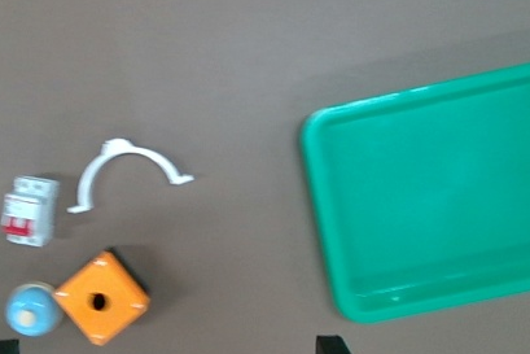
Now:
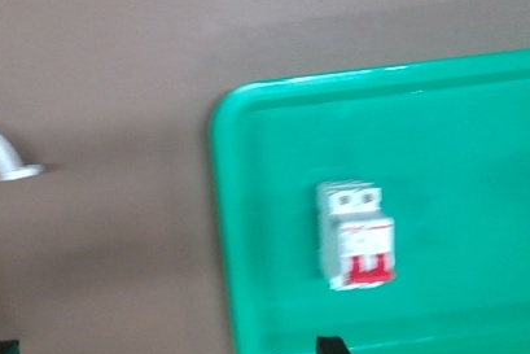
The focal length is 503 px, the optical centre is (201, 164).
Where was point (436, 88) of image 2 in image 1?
[444, 101]
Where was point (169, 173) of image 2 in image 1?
[275, 172]
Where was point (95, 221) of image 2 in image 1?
[229, 208]
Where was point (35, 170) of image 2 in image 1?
[189, 178]
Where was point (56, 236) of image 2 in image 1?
[204, 221]
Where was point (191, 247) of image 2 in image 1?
[293, 220]
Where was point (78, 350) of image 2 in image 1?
[222, 300]
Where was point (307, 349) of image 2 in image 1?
[380, 287]
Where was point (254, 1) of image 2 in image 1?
[320, 59]
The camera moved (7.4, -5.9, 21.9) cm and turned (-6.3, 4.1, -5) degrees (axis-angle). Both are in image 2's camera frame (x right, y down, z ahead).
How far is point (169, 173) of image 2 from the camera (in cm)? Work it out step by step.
Same point in image 1: (275, 172)
Lens distortion: small
Corrected for the turn = (275, 172) rotated by (6.3, -4.1, 5) degrees = (240, 122)
Parallax in x = 240 - 169 = 71 px
Pixels from centre = 240 - 201 = 39 px
Depth = (focal length * move right - pixels from centre * move ahead) / parallax = (503 * 7.4 - 39 * 21.9) / 71 = (3722.2 - 854.1) / 71 = 2868.1 / 71 = 40.4 cm
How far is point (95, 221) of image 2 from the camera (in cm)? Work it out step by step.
Same point in image 1: (229, 208)
Lens distortion: small
Corrected for the turn = (229, 208) rotated by (6.3, -4.1, 5) degrees = (191, 153)
Parallax in x = 191 - 95 = 96 px
Pixels from centre = 191 - 201 = -10 px
Depth = (focal length * move right - pixels from centre * move ahead) / parallax = (503 * 7.4 - (-10) * 21.9) / 96 = (3722.2 - (-219)) / 96 = 3941.2 / 96 = 41.1 cm
